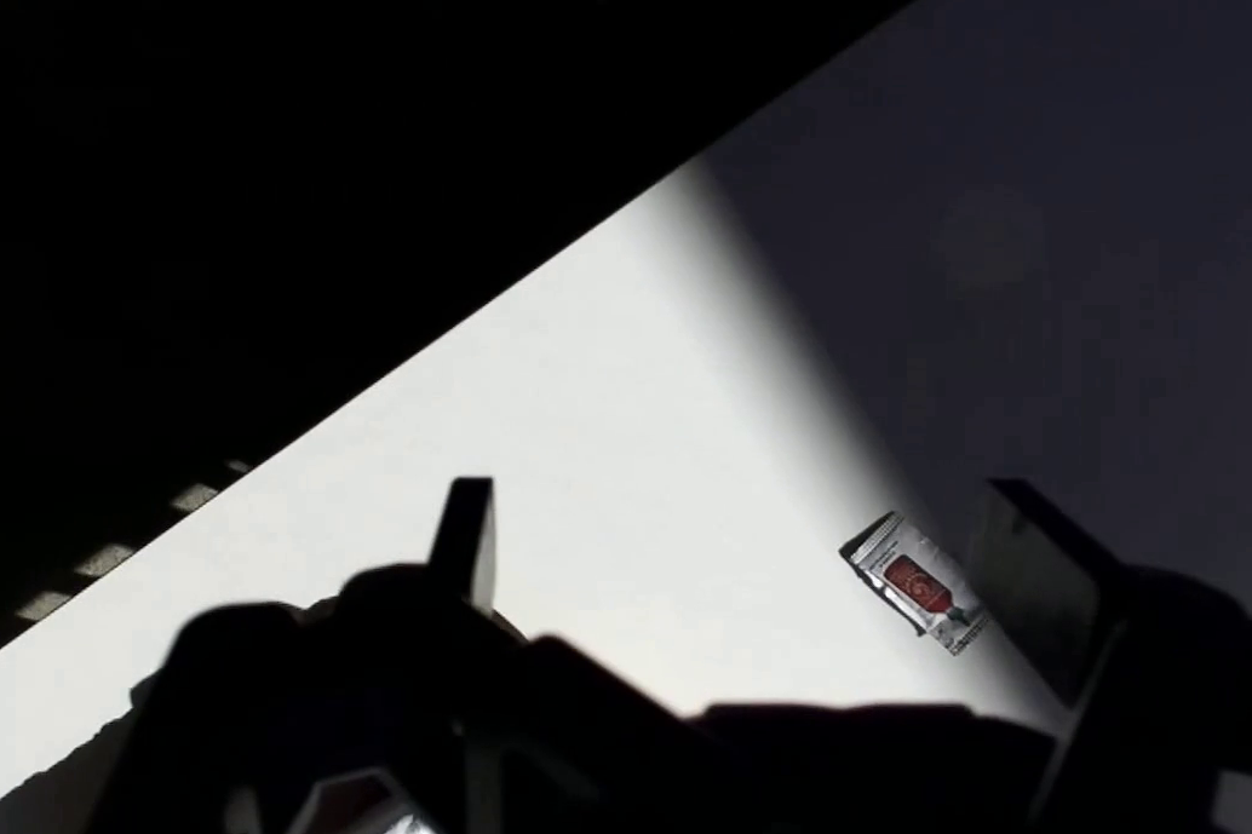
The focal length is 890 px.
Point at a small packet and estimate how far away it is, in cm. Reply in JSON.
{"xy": [894, 557], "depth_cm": 45.3}
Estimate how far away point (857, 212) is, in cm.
41.3
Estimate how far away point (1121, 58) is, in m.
0.38
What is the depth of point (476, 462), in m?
0.49
